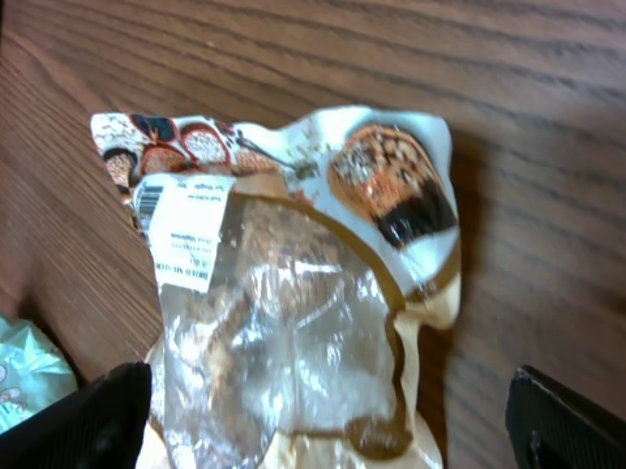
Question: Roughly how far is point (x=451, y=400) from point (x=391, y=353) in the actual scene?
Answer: ~3.2 centimeters

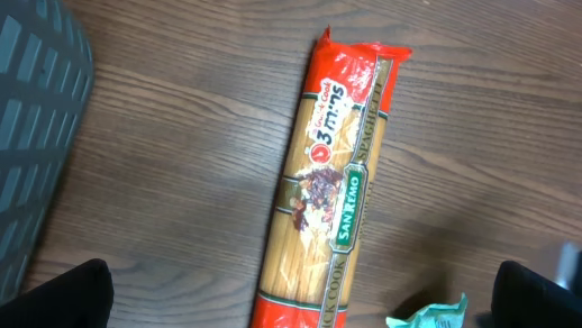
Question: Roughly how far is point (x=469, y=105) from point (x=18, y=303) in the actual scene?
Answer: ~39.8 centimeters

